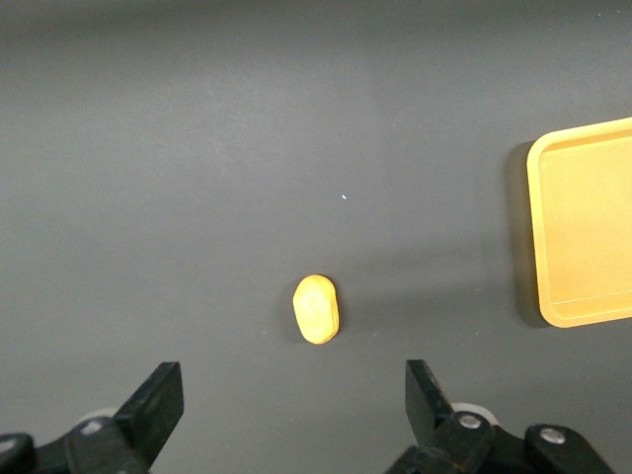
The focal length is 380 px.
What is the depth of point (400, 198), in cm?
52.2
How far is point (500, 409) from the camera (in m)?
0.570
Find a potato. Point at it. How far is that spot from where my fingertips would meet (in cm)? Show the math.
Where the fingertips would meet: at (295, 385), depth ≈ 16.4 cm
Potato: at (316, 309), depth ≈ 49.1 cm
Ahead = object depth - fingertip depth = 49.1 - 16.4 = 32.7 cm
Right of the fingertips ≈ 0.7 cm
Down from the fingertips ≈ 2.5 cm
Distance = sqrt(ahead^2 + right^2 + down^2) = sqrt(32.7^2 + 0.7^2 + 2.5^2) = 32.8 cm
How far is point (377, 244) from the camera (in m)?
0.533
